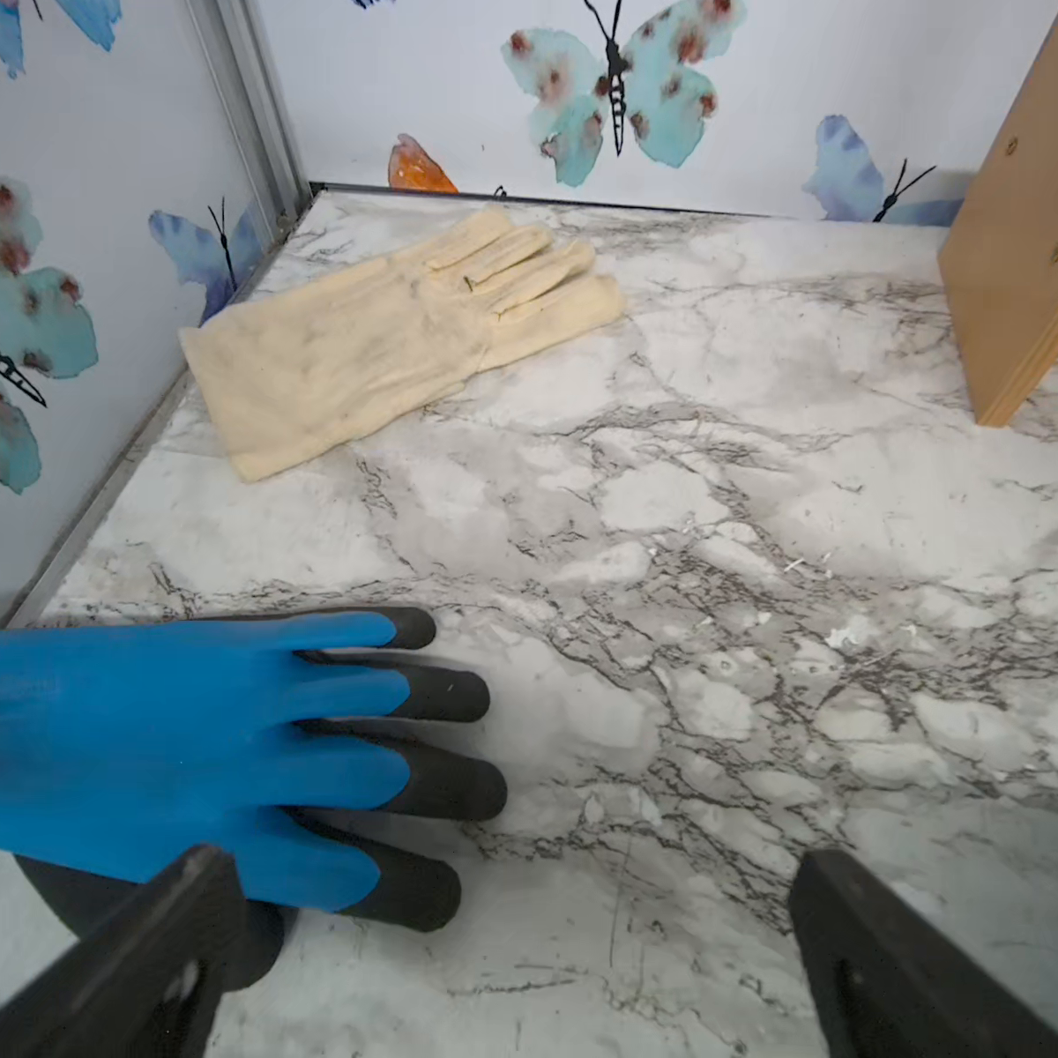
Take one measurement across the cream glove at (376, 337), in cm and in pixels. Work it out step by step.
Actual size ≈ 24.2 cm
Opposite edges: (208, 409), (592, 247)
Apparent size = √((592 - 208)² + (409 - 247)²) = 417 px
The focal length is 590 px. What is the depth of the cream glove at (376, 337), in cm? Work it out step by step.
Distance from the camera = focal length × actual size / apparent size = 590 × 24.2 / 417 = 34.2 cm
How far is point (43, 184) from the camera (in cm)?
33.0
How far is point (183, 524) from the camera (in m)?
0.284
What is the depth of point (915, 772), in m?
0.208
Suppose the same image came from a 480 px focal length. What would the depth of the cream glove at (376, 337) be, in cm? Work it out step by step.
Distance from the camera = focal length × actual size / apparent size = 480 × 24.2 / 417 = 27.9 cm
